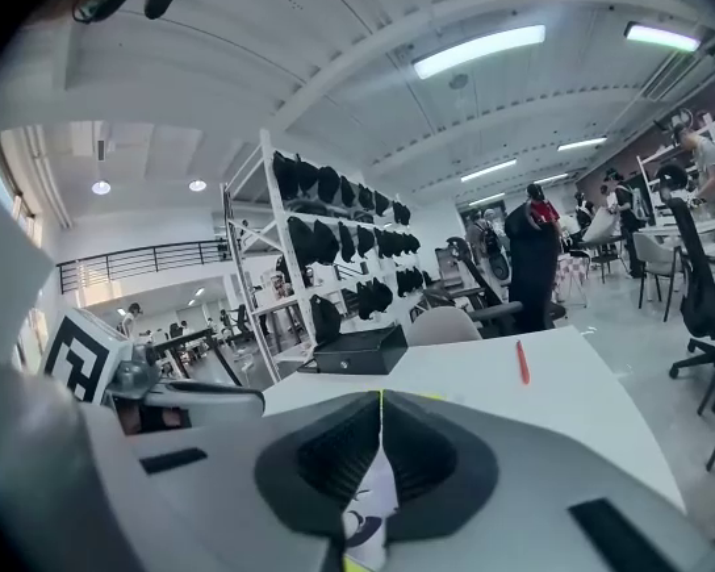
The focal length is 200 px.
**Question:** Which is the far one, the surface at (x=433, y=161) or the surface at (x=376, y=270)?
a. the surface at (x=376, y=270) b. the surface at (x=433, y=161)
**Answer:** b.

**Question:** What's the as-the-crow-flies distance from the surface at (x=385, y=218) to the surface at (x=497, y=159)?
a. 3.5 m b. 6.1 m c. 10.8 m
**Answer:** a.

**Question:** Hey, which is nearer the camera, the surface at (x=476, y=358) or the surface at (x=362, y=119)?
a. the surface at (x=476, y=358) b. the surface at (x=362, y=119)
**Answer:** a.

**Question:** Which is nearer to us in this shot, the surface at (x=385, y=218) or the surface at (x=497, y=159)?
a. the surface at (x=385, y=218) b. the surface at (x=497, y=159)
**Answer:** a.

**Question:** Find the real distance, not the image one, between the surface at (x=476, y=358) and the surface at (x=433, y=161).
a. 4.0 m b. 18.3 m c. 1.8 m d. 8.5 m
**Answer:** a.

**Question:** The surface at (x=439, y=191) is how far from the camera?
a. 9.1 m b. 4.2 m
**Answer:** b.

